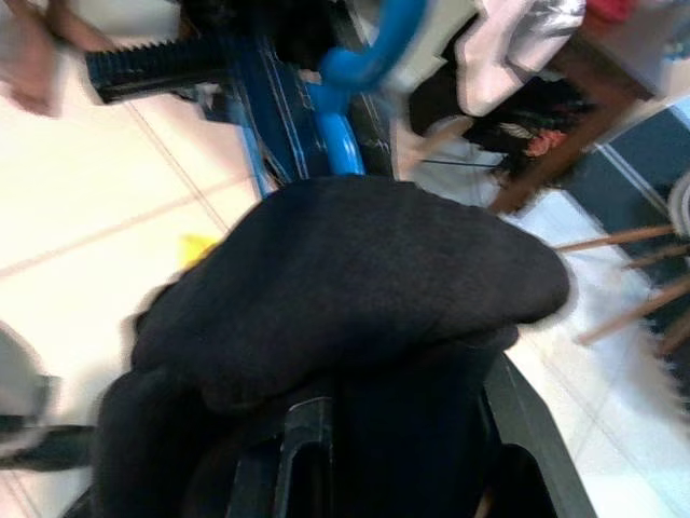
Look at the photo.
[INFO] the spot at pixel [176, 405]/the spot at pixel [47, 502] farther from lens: spot at pixel [47, 502]
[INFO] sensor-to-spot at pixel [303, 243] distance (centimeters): 7.6
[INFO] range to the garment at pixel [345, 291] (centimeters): 7.1
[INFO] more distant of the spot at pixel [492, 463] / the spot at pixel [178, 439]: spot at pixel [178, 439]
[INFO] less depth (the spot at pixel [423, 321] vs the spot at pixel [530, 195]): spot at pixel [423, 321]
